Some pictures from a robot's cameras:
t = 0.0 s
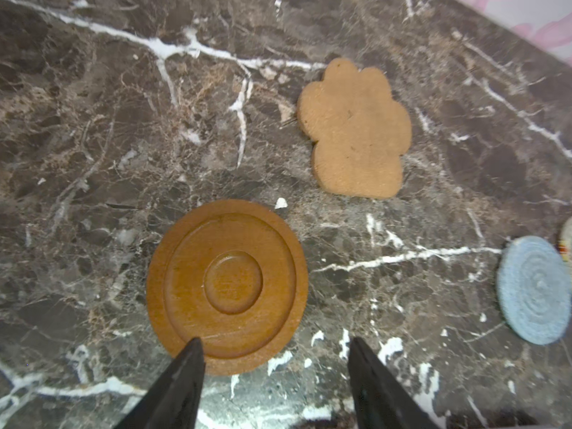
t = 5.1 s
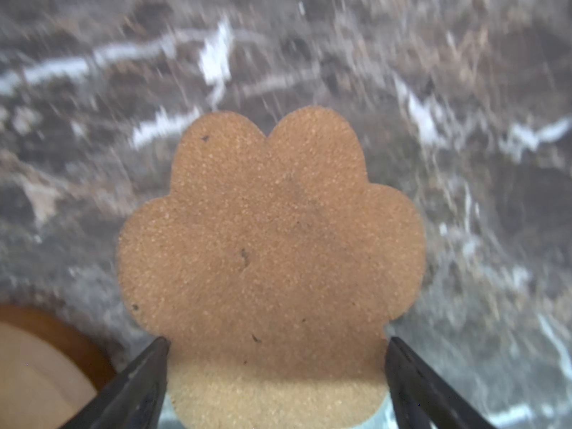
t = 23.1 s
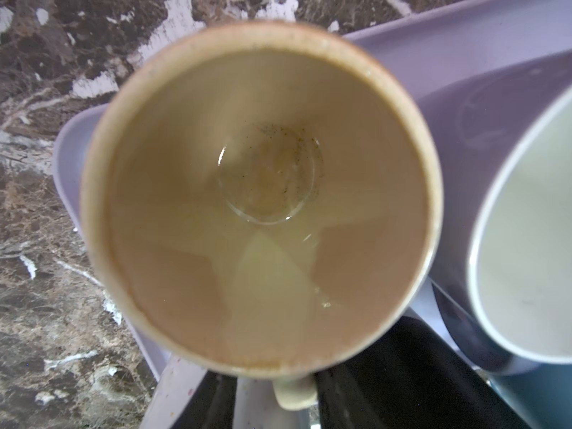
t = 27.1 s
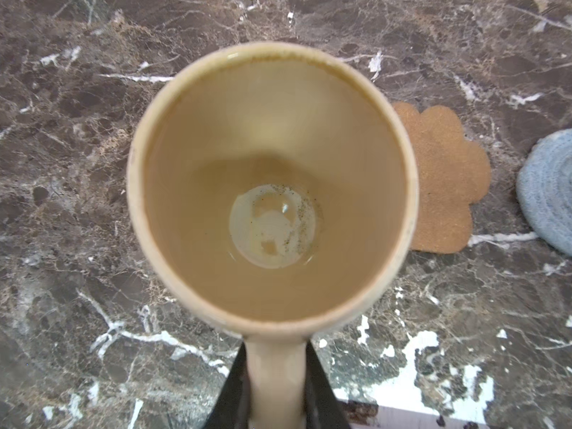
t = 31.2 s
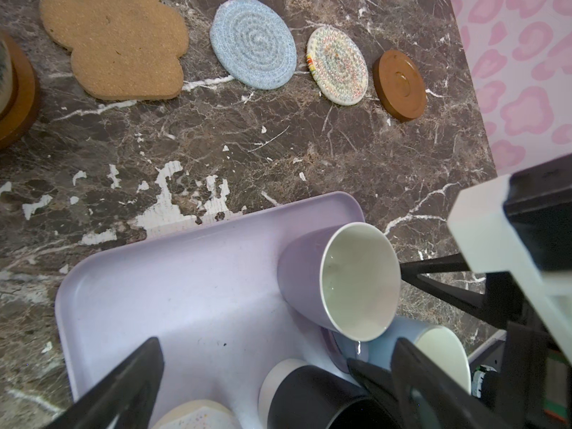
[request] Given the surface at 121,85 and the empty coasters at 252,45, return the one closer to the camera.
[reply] The surface at 121,85
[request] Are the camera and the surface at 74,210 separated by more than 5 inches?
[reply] Yes
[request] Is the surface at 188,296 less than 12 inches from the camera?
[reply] Yes
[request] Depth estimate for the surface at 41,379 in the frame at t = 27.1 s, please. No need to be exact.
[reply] Approx. 7 inches
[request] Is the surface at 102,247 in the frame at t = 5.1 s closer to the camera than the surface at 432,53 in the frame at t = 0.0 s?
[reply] Yes
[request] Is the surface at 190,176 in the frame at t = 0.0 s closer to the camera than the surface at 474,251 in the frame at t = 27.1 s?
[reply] Yes
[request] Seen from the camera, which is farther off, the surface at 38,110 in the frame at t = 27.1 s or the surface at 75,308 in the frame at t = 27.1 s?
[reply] The surface at 38,110 in the frame at t = 27.1 s
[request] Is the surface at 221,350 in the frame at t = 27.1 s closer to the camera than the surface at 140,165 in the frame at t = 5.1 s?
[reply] No
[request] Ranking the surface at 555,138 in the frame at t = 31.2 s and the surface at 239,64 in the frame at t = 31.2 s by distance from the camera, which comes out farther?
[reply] The surface at 555,138 in the frame at t = 31.2 s
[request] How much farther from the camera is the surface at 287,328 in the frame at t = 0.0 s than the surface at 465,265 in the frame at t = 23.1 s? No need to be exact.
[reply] 4 inches
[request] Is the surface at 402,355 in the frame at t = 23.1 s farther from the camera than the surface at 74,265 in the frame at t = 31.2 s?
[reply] No
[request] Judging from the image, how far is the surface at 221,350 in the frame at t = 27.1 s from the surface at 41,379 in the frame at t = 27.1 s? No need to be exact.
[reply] Approx. 6 inches
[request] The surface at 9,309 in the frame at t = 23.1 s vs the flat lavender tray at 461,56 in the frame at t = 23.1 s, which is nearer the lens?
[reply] The flat lavender tray at 461,56 in the frame at t = 23.1 s
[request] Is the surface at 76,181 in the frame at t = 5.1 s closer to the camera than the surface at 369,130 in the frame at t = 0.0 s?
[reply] Yes
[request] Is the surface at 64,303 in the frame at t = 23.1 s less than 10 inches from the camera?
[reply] Yes
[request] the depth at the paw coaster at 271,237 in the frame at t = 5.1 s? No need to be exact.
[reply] Approx. 4 inches
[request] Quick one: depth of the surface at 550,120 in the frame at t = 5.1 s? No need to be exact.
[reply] Approx. 4 inches
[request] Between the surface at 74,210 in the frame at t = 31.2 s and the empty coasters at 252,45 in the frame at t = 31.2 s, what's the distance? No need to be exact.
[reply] Approx. 10 inches
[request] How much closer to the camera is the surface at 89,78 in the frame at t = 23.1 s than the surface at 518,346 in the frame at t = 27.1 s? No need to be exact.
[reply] 3 inches
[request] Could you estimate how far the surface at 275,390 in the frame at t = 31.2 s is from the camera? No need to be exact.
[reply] Approx. 8 inches
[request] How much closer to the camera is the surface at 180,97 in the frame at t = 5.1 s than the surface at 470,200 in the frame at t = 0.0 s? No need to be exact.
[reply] 7 inches
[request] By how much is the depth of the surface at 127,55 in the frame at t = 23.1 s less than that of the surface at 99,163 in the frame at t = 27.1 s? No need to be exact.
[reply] 4 inches
